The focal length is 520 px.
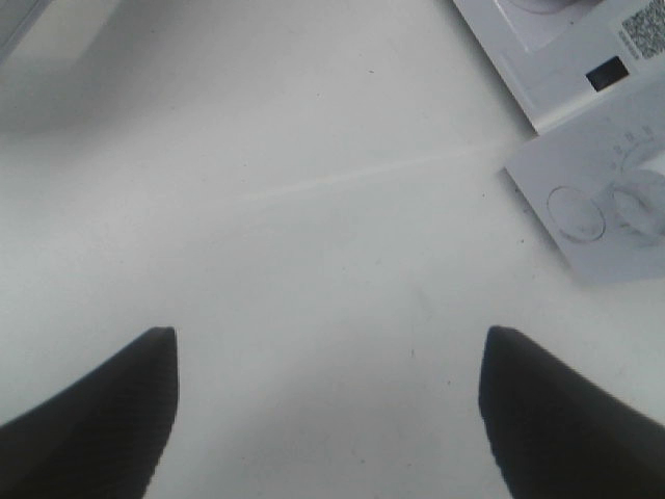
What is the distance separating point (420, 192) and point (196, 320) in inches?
6.06

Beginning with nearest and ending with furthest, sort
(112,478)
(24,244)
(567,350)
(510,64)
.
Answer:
1. (112,478)
2. (24,244)
3. (510,64)
4. (567,350)

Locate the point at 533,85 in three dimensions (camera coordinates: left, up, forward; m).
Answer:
(-0.110, 0.078, 0.285)

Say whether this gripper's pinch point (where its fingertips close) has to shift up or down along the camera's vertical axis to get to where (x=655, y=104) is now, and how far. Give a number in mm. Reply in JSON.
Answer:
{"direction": "up", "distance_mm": 83}

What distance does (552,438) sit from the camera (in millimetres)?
90

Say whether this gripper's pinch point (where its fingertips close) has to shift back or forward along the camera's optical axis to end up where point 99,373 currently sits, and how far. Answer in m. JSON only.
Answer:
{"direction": "back", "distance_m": 0.028}

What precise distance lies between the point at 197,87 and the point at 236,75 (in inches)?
0.95

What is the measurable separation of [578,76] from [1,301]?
0.302 m

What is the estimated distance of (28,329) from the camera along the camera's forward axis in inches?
10.23

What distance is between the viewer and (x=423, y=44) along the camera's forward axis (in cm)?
34.8

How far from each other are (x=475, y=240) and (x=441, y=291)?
4.1 centimetres

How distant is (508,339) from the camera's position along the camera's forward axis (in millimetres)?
109

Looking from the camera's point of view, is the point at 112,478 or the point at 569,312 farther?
the point at 569,312

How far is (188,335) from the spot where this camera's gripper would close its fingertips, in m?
0.174

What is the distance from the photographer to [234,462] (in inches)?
10.58

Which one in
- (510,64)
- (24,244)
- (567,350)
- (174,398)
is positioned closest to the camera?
(174,398)

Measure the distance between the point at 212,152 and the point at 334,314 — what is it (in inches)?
4.58

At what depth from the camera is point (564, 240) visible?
310 mm

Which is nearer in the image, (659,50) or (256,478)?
(659,50)

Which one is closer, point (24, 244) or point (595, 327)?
point (24, 244)

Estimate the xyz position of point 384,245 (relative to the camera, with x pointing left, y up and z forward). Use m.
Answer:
(-0.032, -0.010, 0.313)

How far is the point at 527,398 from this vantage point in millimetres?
99

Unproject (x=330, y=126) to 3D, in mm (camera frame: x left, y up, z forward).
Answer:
(1, 63, 320)

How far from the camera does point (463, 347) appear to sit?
0.312 m

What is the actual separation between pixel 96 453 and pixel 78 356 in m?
0.206

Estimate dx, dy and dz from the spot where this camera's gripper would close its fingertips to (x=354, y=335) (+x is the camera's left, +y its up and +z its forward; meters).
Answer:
(-0.013, -0.029, 0.177)

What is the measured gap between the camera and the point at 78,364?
0.857 ft
